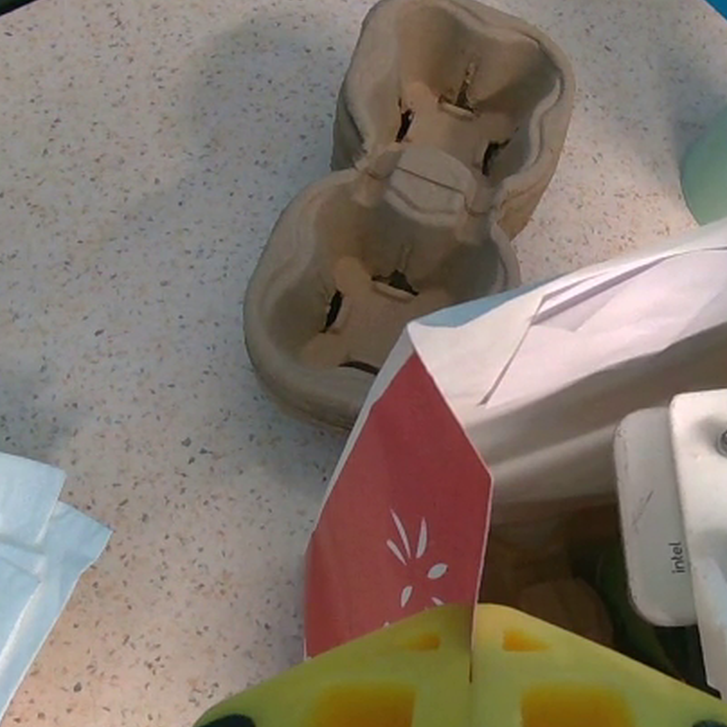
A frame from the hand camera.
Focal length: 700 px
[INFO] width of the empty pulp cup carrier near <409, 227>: 0.088 metres
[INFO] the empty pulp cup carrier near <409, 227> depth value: 0.300 metres
